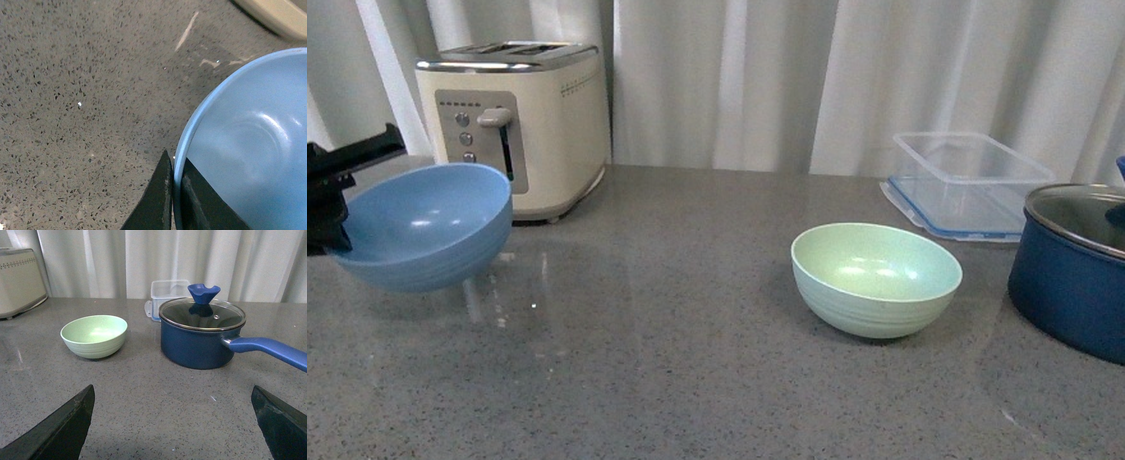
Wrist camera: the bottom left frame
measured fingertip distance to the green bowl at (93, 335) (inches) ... 14.9
